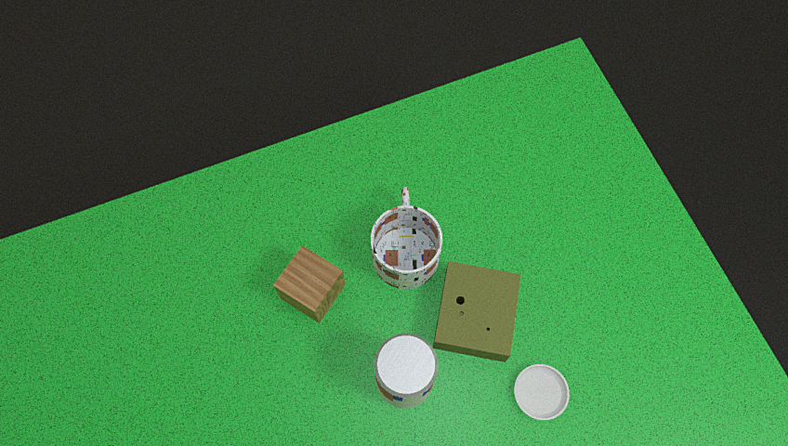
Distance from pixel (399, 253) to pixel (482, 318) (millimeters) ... 151
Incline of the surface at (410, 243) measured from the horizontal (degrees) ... 0
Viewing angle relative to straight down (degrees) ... 22
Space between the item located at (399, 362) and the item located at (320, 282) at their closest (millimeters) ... 98
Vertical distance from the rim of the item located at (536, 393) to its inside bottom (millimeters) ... 8
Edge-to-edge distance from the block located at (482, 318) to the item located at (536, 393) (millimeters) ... 23
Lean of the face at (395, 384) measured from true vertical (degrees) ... 90
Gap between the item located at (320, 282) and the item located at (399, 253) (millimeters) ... 45
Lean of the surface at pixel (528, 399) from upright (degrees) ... 90
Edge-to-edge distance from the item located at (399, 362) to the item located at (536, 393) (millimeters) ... 103
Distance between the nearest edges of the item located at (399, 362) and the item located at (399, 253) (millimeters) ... 83
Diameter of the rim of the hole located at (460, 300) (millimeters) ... 11
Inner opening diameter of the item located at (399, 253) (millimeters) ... 86
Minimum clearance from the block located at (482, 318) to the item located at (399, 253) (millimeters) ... 13
